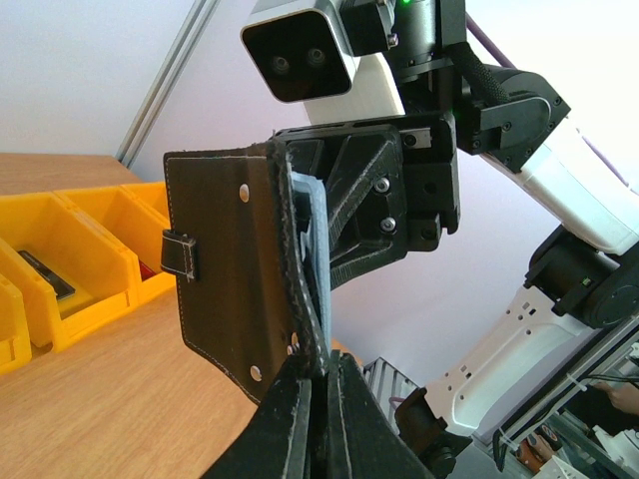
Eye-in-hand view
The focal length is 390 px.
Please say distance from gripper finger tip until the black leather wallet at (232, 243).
0.046 m
